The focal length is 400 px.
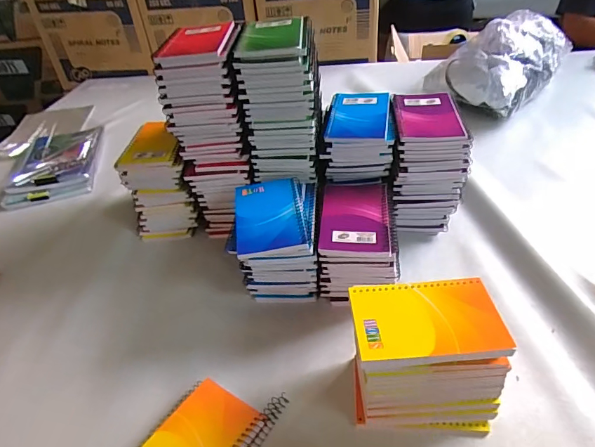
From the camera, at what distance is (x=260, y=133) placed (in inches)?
21.08

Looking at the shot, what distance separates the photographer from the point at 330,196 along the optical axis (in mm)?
534

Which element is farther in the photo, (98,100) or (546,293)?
(98,100)

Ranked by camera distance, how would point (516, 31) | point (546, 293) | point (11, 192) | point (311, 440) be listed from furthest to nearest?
point (516, 31) → point (11, 192) → point (546, 293) → point (311, 440)

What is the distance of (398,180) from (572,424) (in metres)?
0.330

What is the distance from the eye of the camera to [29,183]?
30.69 inches

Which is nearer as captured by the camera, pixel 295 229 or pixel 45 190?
pixel 295 229

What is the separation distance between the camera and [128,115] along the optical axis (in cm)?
104.0

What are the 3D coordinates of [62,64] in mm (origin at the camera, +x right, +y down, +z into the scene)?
(-782, -528, 1322)

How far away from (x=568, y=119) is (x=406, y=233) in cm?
55.0

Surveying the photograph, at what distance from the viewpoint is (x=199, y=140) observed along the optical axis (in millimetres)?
551

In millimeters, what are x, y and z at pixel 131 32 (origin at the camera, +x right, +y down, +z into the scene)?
(-512, -588, 1229)

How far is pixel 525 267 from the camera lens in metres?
0.537

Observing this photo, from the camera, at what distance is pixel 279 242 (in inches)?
17.92

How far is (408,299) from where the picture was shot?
37.9 centimetres

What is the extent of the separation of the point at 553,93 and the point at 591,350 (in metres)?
0.742

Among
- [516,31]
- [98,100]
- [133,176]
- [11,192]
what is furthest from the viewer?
[98,100]

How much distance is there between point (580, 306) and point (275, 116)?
443 mm

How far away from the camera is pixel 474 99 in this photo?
2.842 ft

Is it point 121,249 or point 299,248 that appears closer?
point 299,248

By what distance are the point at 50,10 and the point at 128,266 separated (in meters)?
1.077

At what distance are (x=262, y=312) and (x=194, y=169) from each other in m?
0.230

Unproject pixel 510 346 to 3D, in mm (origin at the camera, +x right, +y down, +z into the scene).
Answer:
(179, 103, 335)
